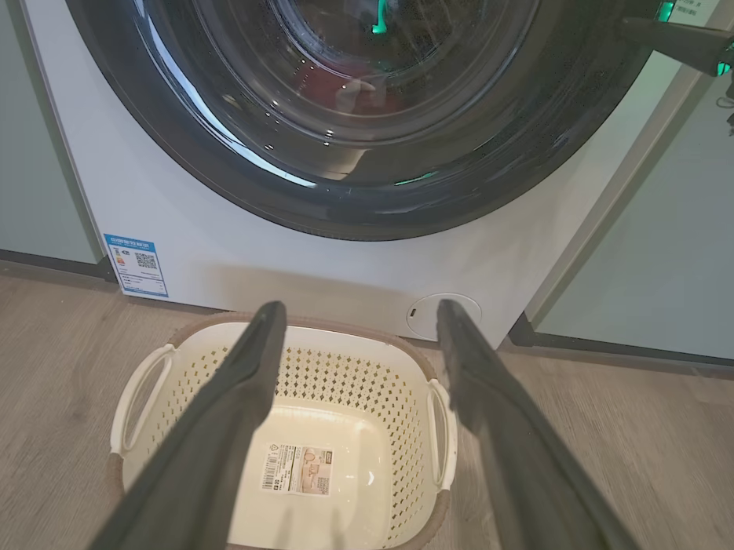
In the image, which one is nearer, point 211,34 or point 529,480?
point 529,480

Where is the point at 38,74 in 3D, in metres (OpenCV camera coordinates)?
(-0.331, -0.201, 0.373)

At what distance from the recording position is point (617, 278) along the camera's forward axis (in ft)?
1.70

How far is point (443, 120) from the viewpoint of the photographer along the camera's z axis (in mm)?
377

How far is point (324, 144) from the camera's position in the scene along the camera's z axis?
0.41 metres

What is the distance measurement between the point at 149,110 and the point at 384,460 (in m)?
0.47

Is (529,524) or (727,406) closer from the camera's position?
(529,524)

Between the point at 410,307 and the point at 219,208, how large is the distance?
29.5 centimetres

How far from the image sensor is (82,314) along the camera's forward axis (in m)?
0.61

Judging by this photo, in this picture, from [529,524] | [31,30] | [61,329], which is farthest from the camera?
[61,329]

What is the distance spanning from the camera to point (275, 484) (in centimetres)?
45.8

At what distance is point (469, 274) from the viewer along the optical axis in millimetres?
519

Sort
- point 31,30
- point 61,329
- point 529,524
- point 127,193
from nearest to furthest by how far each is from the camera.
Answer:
point 529,524 → point 31,30 → point 127,193 → point 61,329

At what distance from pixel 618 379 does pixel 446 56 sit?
633 mm

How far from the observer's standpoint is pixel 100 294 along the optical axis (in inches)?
25.33

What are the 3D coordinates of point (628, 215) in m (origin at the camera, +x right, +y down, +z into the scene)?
(0.309, -0.071, 0.446)

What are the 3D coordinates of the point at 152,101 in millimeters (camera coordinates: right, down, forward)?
(-204, -165, 362)

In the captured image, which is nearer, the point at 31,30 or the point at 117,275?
the point at 31,30

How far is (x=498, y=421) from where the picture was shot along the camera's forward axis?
72mm

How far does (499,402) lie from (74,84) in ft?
1.60

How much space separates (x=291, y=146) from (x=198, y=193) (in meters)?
0.14

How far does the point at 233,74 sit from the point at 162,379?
0.31 m

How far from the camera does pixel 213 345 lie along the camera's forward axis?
0.46 meters
